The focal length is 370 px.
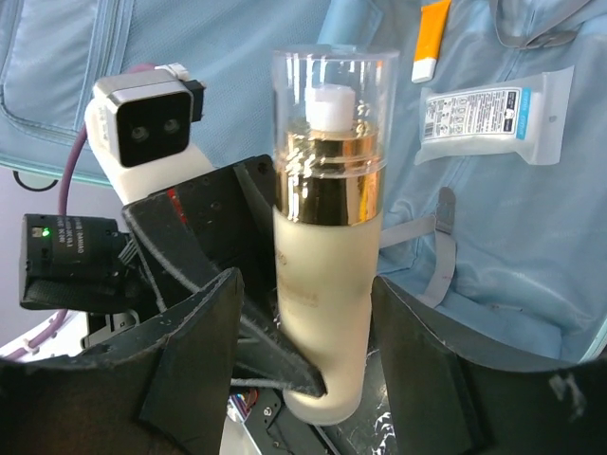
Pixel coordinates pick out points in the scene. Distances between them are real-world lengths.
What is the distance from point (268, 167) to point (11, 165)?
420 millimetres

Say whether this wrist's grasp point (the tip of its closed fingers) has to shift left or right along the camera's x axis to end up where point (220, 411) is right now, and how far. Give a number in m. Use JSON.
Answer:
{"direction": "left", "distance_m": 0.025}

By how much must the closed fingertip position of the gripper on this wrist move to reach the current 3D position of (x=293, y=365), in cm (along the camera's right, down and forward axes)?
(-0.4, 3.7, 0.6)

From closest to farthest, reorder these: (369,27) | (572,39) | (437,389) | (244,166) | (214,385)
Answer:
(437,389) → (214,385) → (244,166) → (572,39) → (369,27)

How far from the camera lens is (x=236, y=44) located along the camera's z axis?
1.646ft

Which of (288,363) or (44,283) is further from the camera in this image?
(44,283)

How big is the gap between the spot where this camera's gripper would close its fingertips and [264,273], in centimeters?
8.7

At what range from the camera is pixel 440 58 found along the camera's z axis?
522 millimetres

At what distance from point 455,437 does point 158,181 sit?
0.612 ft

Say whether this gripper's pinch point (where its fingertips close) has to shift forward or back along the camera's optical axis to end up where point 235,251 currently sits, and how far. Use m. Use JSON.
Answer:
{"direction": "forward", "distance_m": 0.067}

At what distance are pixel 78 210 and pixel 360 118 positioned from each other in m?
0.720

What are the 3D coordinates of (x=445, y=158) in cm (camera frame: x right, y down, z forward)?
(18.4, -9.7, 49.3)

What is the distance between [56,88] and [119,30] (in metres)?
0.106

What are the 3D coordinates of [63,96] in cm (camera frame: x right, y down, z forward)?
(-30.6, -17.0, 46.0)

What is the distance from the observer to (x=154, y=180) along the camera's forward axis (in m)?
0.202

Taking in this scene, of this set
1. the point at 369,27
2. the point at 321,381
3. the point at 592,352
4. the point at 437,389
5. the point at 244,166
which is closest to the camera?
the point at 437,389

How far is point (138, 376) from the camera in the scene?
62mm

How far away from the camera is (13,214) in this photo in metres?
0.604

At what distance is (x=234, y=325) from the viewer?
135mm

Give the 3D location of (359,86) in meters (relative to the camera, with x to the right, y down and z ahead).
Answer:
(0.016, -0.045, 0.115)

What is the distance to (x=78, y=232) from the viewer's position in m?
0.236

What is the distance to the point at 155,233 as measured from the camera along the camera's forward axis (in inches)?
6.86

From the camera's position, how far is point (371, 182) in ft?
0.417

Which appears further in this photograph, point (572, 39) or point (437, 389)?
point (572, 39)

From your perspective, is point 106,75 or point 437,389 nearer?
point 437,389

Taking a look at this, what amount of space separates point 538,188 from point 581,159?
0.159ft
